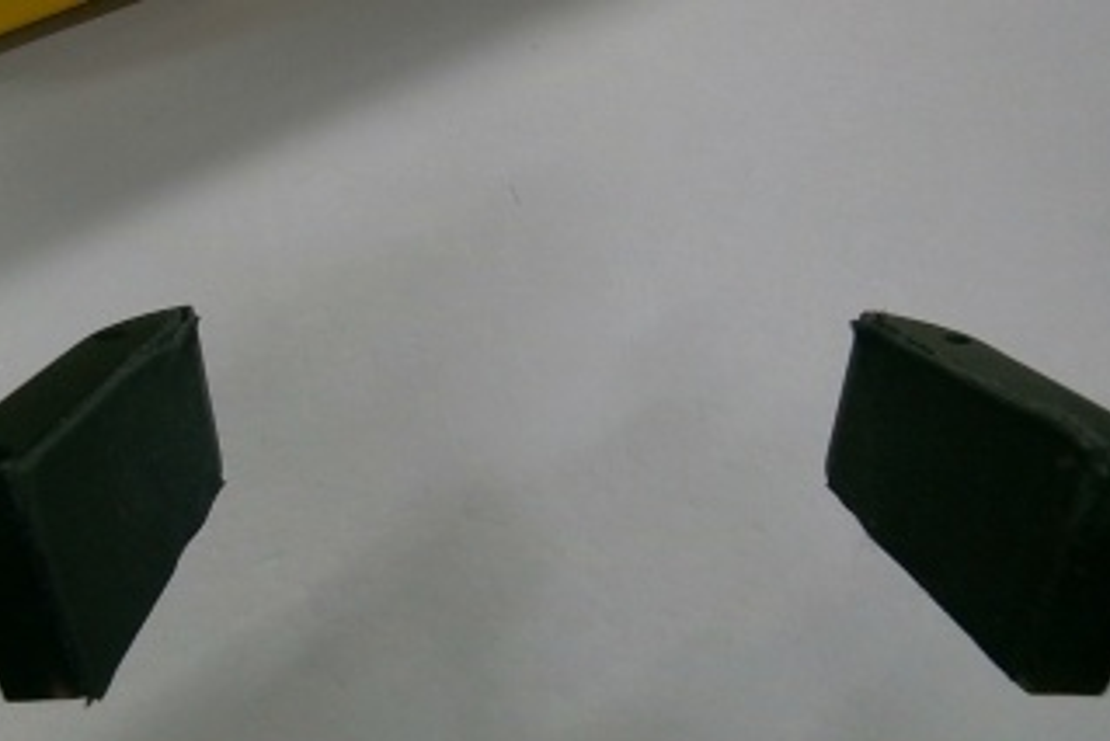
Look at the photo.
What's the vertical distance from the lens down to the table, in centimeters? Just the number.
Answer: 14
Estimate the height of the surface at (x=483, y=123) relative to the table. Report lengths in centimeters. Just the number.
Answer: 0
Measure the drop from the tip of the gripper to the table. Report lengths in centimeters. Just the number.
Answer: 4
